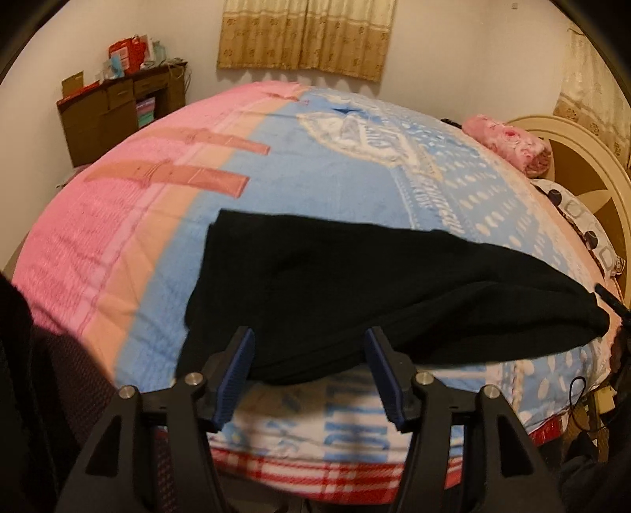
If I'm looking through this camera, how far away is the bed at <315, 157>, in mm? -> Around 359 mm.
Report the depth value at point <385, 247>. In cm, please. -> About 20.6 cm from the camera.
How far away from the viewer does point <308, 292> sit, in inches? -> Its depth is about 6.9 in.
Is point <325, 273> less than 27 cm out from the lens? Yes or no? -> yes
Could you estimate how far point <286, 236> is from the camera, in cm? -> 19.0 cm or so.
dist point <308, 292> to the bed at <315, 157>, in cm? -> About 26.9 cm apart.
